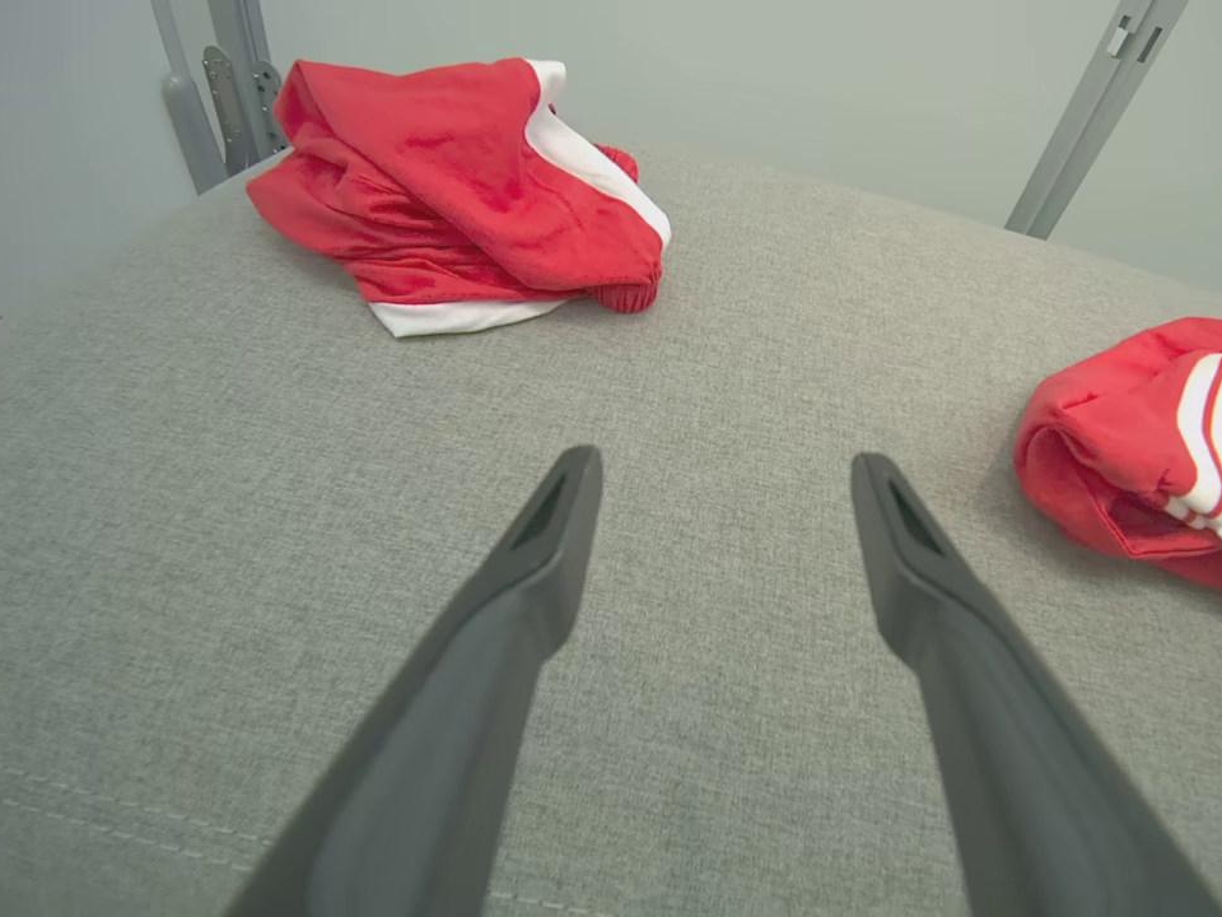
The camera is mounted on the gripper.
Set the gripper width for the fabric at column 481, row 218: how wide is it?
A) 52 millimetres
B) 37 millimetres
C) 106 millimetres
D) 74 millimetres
C
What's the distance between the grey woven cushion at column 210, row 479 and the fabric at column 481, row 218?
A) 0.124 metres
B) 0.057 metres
A
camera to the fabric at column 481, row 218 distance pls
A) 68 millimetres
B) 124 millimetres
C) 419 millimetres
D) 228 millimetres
D
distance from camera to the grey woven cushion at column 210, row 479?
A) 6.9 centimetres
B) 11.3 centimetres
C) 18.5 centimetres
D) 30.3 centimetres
C
